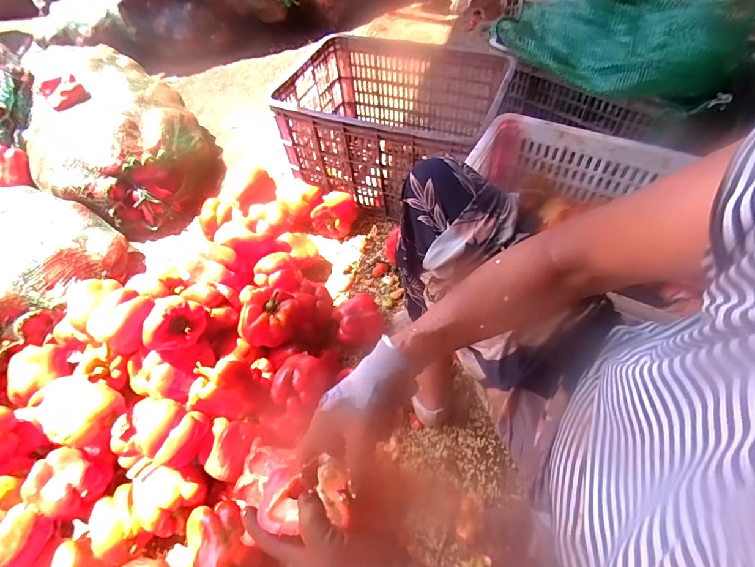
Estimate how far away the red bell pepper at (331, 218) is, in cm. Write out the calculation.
Edge pixels: (334, 191), (335, 239)
Actual span ≈ 12.4 cm
Span in the image = √((335 − 334)² + (239 − 191)²) = 48 px
Focal length ≈ 400 px
Depth = focal length × actual span / span in the image = 400 × 12.4 / 48 = 103.3 cm
